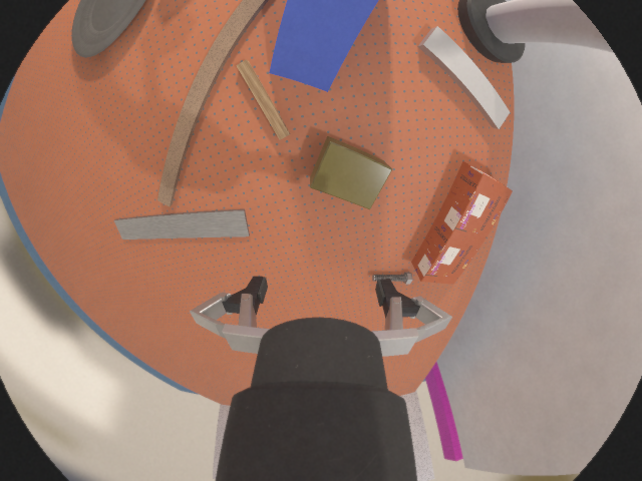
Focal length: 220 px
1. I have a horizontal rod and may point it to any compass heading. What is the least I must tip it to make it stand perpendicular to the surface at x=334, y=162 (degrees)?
90
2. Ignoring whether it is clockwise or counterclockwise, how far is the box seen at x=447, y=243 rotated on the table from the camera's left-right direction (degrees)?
77
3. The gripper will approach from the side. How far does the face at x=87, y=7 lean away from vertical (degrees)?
70
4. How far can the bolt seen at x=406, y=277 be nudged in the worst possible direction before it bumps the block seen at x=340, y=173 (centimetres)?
11
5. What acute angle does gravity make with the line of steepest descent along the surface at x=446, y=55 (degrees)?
90
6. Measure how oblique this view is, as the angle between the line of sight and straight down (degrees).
36
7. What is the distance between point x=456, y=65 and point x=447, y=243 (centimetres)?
19
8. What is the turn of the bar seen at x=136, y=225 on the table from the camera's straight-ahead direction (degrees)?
86
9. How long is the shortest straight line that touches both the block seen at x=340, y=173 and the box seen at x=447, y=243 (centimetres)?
9
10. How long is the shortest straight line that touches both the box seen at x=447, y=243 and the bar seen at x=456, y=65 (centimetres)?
6
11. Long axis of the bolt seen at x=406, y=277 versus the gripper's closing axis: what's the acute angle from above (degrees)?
5
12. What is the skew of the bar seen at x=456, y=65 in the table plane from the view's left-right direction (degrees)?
31
